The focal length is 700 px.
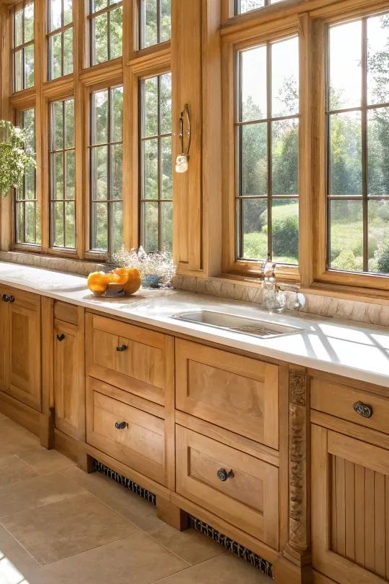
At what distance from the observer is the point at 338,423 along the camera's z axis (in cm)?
226

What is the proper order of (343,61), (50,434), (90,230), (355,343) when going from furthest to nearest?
1. (90,230)
2. (50,434)
3. (343,61)
4. (355,343)

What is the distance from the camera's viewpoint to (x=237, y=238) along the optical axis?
3645mm

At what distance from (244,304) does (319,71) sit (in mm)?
1137

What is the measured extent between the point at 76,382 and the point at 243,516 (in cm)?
132

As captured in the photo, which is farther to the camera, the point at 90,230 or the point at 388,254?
the point at 90,230

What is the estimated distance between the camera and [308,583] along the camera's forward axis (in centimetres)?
243

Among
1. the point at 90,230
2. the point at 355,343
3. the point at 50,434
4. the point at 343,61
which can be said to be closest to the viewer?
the point at 355,343

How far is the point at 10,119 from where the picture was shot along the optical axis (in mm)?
5885

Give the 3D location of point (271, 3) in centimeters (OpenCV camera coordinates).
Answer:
(38, -140, 330)

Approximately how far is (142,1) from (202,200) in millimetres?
1497

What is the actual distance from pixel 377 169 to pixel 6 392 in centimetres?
278

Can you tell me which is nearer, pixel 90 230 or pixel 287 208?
pixel 287 208

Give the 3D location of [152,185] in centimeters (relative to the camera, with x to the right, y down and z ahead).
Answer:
(-26, -66, 427)

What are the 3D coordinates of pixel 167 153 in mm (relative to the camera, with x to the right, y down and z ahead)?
(-164, -829, 4144)

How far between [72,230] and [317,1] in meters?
2.75

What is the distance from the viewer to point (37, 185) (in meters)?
5.50

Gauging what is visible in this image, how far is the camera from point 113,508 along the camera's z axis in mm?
3230

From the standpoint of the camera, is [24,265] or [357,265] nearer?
[357,265]

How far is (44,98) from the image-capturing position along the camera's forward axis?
5.33 meters

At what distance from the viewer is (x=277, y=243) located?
135 inches

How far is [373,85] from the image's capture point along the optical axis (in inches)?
112

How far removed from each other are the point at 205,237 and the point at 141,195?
2.83 ft
